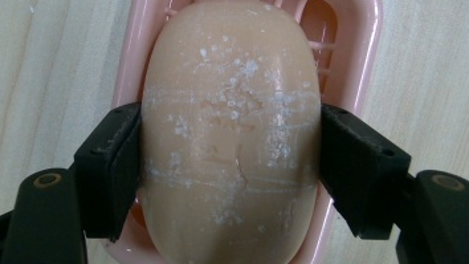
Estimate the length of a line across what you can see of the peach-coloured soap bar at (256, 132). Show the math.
Actual size ≈ 4.8 cm
Edges: (143, 129), (319, 134)
Apparent size = sqrt((319 - 143)^2 + (134 - 129)^2) = 176 px
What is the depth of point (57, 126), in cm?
13.1
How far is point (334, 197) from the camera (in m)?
0.082
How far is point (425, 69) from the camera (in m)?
0.129
